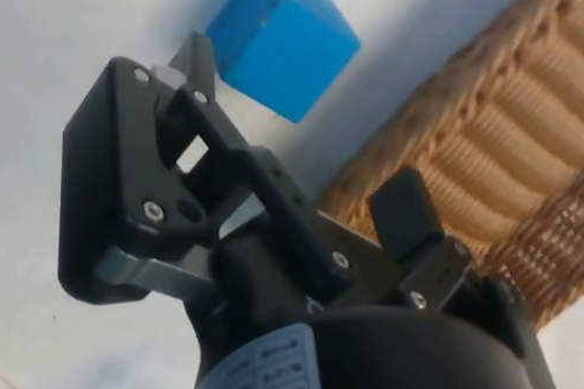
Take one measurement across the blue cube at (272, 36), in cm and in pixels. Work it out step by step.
Real size ≈ 6.8 cm
Opposite edges: (225, 3), (333, 79)
Size in pixels = √((333 - 225)² + (79 - 3)²) = 132 px
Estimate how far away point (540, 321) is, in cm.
46.8
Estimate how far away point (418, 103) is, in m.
0.40
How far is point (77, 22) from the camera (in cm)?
35.6
